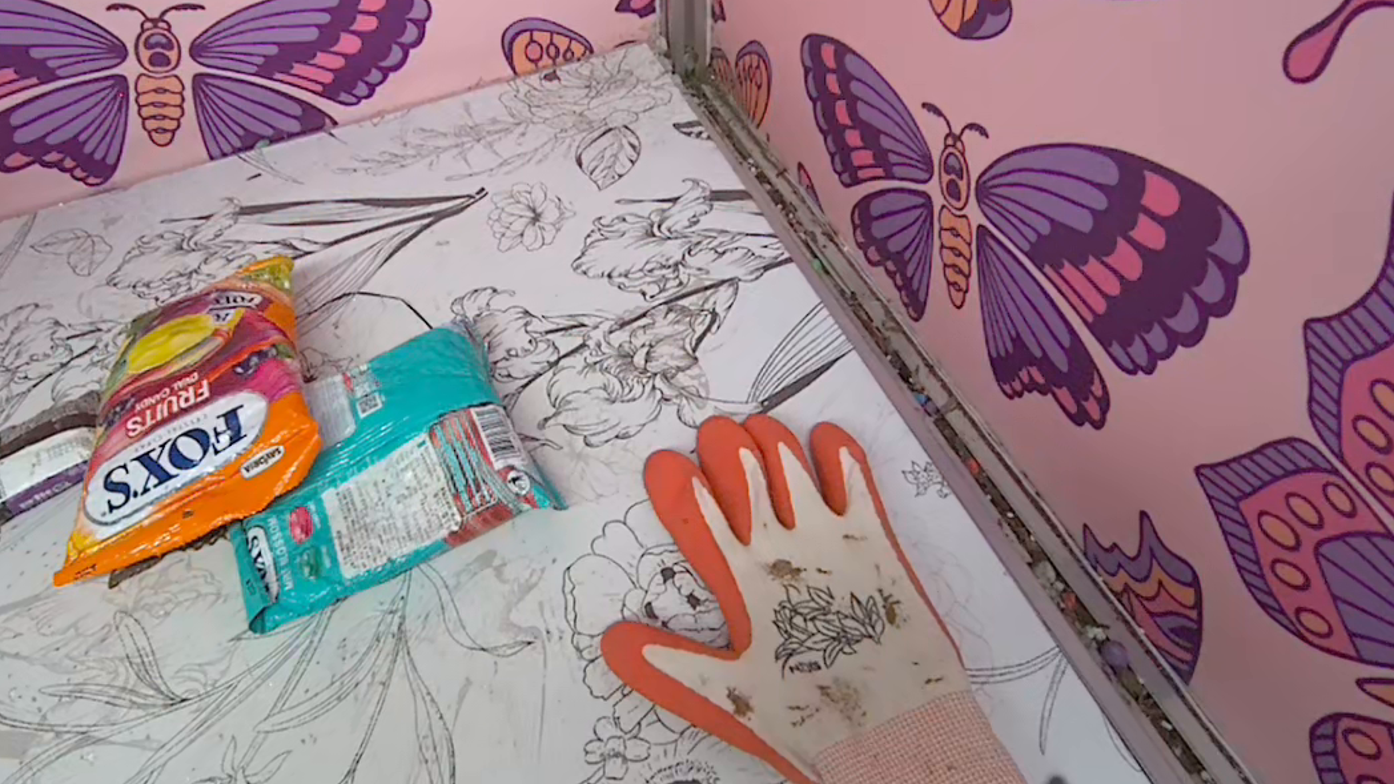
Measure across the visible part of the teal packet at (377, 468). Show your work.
Physical span ≈ 14.0 cm
Edge pixels: (232, 530), (506, 414)
Apparent span = √((506 − 232)² + (530 − 414)²) = 298 px
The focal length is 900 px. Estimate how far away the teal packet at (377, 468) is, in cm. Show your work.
Depth = focal length × physical span ÷ apparent span = 900 × 14.0 ÷ 298 = 42.3 cm
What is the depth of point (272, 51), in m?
0.672
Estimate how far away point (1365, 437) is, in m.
0.287
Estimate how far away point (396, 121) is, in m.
0.681
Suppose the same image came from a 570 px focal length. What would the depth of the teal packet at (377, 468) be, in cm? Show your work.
Depth = focal length × physical span ÷ apparent span = 570 × 14.0 ÷ 298 = 26.8 cm
